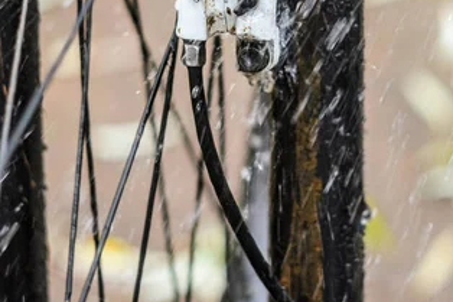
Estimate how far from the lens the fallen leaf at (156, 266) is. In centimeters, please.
112

